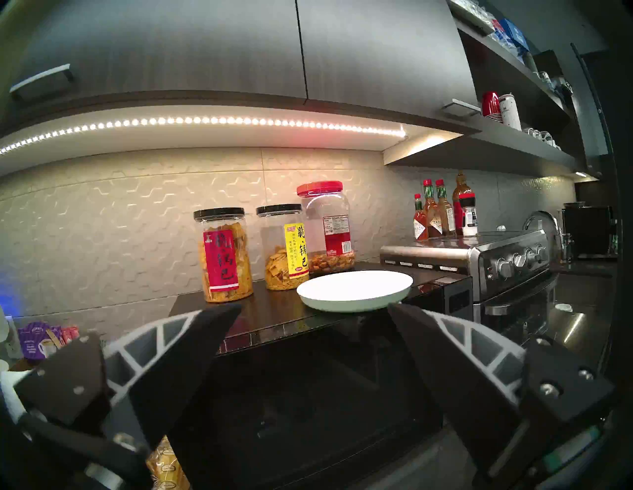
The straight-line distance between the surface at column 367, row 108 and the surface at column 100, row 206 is 62 cm.
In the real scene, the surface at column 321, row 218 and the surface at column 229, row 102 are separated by 33 cm, point to point.
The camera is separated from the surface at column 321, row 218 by 58 cm.
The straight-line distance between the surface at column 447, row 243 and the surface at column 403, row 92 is 36 cm.
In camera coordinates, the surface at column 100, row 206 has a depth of 50 cm.
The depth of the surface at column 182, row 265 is 58 cm.
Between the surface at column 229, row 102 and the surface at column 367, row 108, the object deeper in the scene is the surface at column 367, row 108.
